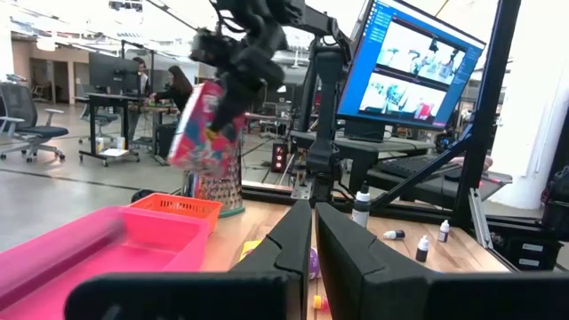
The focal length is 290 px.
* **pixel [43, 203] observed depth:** 2181 mm
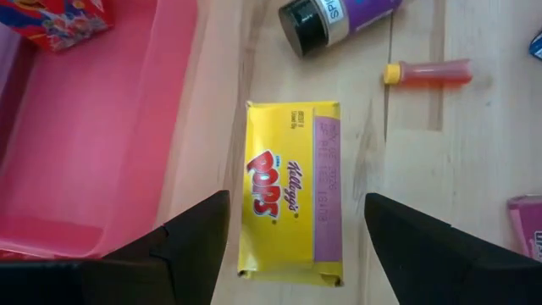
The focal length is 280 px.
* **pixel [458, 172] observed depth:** 215 mm
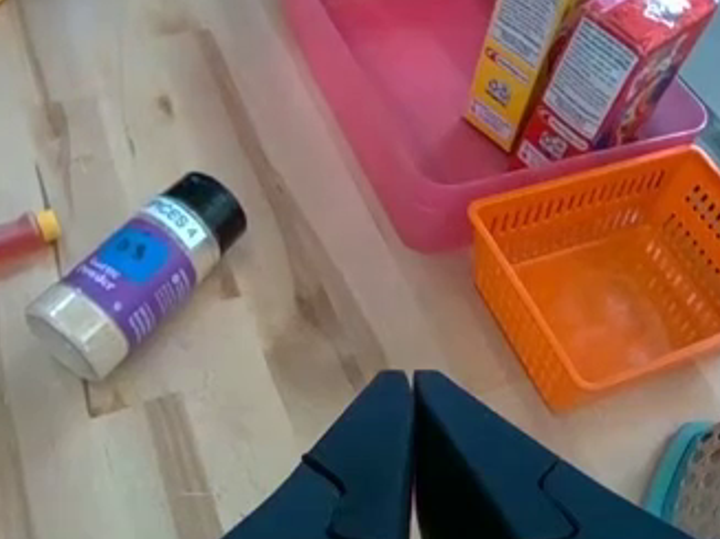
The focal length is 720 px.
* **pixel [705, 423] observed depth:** 362 mm
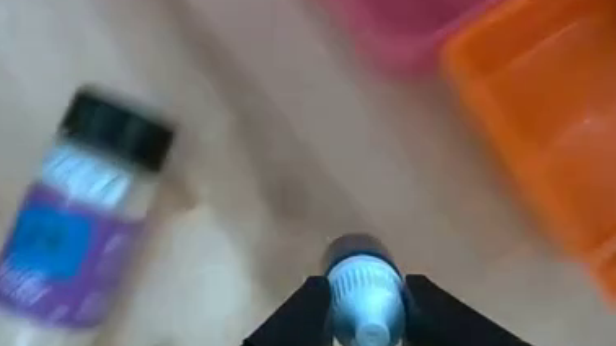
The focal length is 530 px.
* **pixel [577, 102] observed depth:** 239 mm
